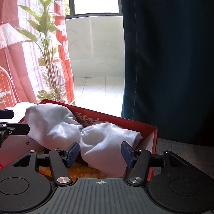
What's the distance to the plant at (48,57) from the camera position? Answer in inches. Maybe 26.6 in.
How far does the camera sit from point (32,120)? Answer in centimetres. The camera is 22.4 cm from point (32,120).
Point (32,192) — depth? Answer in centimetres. About 3.8 cm from the camera.
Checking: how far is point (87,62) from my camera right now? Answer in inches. It's about 73.5 in away.
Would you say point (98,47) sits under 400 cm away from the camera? Yep.
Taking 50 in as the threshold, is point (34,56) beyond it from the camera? Nope.
